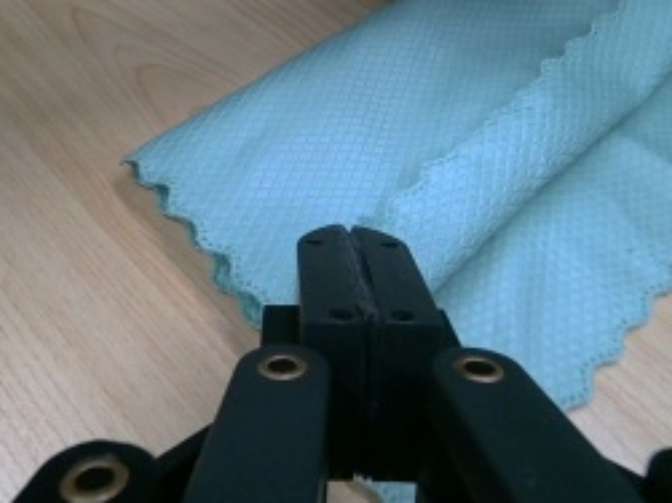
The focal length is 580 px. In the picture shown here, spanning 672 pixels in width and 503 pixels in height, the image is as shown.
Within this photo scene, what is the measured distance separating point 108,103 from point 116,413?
0.341 feet

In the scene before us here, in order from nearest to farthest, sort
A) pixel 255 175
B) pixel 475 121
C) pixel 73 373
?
pixel 73 373 < pixel 255 175 < pixel 475 121

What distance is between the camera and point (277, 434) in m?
0.06

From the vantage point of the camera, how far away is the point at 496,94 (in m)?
0.18

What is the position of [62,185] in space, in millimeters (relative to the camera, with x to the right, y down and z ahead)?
(-78, -19, 160)

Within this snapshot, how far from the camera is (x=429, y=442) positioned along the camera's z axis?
0.254 ft

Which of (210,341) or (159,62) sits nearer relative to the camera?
(210,341)

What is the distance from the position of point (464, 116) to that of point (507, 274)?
5.2 cm

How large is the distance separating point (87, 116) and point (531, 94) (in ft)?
0.44

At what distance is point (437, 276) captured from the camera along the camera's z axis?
13.3 cm

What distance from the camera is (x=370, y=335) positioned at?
8.1 centimetres

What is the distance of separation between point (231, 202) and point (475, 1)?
0.12 metres

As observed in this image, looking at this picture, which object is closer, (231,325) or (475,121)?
(231,325)

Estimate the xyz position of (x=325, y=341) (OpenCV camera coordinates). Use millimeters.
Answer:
(-2, 12, 80)

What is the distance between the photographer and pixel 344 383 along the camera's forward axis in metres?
0.08

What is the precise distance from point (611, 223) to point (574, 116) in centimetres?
3.3

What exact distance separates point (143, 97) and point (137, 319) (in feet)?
0.27

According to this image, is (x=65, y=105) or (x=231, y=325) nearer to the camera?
(x=231, y=325)

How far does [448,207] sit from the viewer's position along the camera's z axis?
0.14m

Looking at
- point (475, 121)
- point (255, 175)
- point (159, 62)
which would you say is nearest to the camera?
point (255, 175)

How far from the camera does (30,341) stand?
13.2cm

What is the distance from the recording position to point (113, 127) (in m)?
0.17

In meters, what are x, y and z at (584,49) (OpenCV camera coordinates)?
(0.076, -0.062, 0.184)
